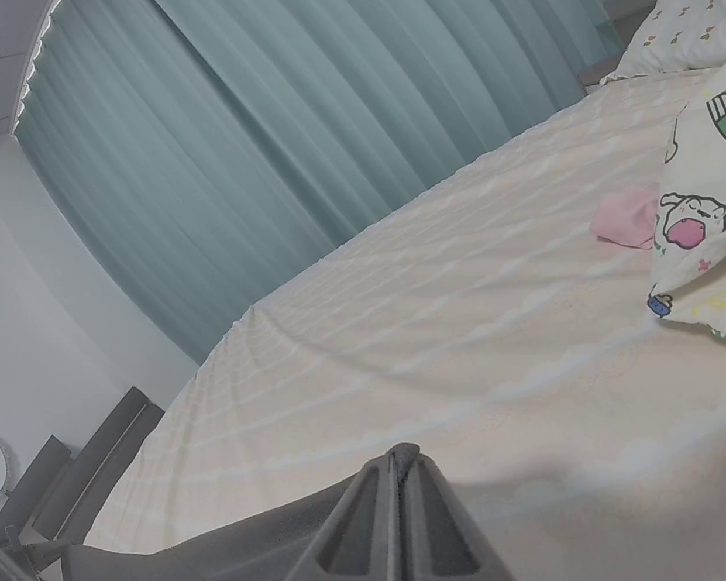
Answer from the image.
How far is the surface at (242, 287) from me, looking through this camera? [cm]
178.8 centimeters.

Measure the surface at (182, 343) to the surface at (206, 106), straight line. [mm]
1784 millimeters.

